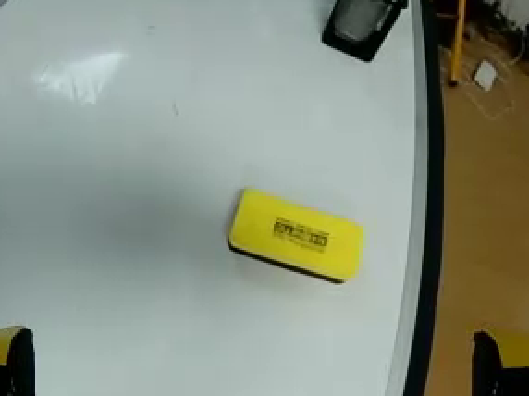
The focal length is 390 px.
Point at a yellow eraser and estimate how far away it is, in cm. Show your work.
Position in the image: (300, 237)
Edge pixels: (236, 217), (359, 257)
Size in pixels = √((359 − 236)² + (257 − 217)²) = 129 px
True size ≈ 10.6 cm
Depth = focal length × true size ÷ size in pixels = 390 × 10.6 ÷ 129 = 32.0 cm
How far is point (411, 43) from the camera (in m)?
0.514
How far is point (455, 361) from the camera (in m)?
1.059
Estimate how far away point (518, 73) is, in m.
1.942
